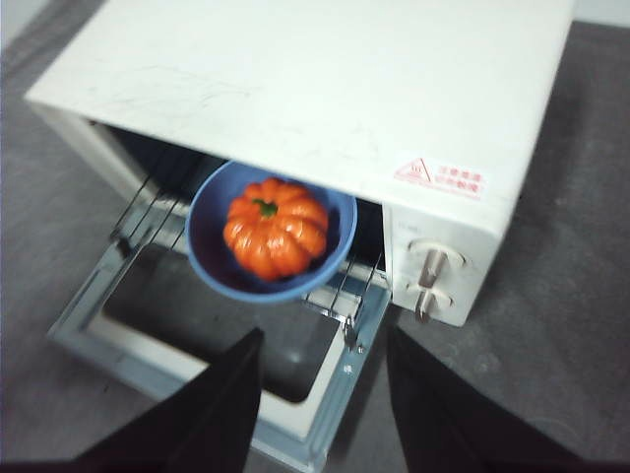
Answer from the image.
Up or down: where is the orange pumpkin @ (275, 226) in the image relative to the steamer @ (326, 88)? Down
Which way along the left-right axis of the frame is the hand from the orange pumpkin @ (275, 226)? Right
Assess: does a 19 inches forward motion of the gripper take the fingertips past the orange pumpkin @ (275, 226)? Yes
Quick check: if the gripper pushes 17 inches straight ahead, do the fingertips go beyond the steamer @ (326, 88)? Yes
